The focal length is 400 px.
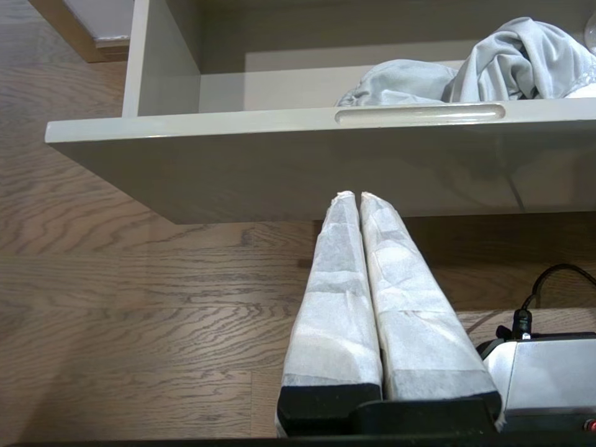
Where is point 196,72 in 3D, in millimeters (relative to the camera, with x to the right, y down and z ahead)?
(-136, -202, 554)

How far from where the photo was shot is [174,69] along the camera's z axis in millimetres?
473

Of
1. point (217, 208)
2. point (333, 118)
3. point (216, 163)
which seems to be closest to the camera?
point (333, 118)

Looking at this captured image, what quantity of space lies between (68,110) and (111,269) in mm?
444

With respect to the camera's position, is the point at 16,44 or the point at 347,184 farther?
the point at 16,44

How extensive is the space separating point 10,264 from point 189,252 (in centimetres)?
42.0

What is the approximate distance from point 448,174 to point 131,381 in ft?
2.556

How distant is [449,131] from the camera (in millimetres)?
301

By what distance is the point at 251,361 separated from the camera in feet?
2.753

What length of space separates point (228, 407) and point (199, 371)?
95mm

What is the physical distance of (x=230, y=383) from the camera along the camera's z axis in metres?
0.830

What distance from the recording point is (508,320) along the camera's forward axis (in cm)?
81.0

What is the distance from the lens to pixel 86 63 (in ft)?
3.635

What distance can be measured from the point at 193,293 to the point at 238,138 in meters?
0.647

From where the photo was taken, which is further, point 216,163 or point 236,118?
point 216,163

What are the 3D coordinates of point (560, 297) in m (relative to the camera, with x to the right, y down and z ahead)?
(0.549, 0.154, 0.811)

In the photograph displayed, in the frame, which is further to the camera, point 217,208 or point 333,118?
point 217,208

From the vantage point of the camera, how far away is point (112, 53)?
3.574 ft

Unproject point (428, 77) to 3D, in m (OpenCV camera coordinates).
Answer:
(0.155, -0.174, 0.478)

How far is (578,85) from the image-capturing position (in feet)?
1.553

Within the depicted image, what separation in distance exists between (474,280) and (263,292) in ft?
1.483

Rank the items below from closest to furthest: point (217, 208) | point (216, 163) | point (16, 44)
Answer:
point (216, 163), point (217, 208), point (16, 44)

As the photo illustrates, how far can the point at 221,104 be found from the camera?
55.7 cm
